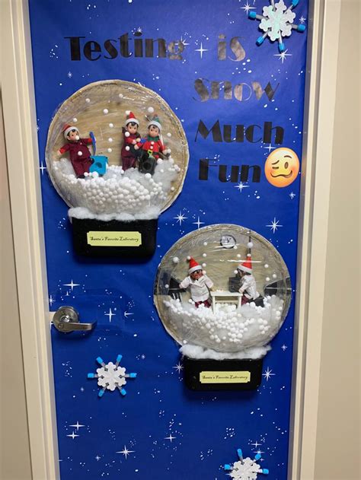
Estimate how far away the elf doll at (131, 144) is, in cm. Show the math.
Endpoints: (131, 111), (127, 169)
True span ≈ 14.6 cm
Span in the image = √((131 - 127)² + (169 - 111)²) = 58 px
Focal length ≈ 330 px
Depth = focal length × true span / span in the image = 330 × 14.6 / 58 = 83.1 cm
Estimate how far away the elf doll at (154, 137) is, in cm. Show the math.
Endpoints: (149, 121), (158, 158)
True span ≈ 9.7 cm
Span in the image = √((158 - 149)² + (158 - 121)²) = 38 px
Depth = focal length × true span / span in the image = 330 × 9.7 / 38 = 84.2 cm
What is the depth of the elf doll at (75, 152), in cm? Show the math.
Endpoints: (76, 128), (76, 177)
True span ≈ 12.5 cm
Span in the image = 177 - 128 = 49 px
Depth = focal length × true span / span in the image = 330 × 12.5 / 49 = 84.2 cm
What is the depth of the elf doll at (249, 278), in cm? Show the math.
Endpoints: (247, 254), (257, 299)
True span ≈ 12.4 cm
Span in the image = √((257 - 247)² + (299 - 254)²) = 46 px
Depth = focal length × true span / span in the image = 330 × 12.4 / 46 = 89.0 cm
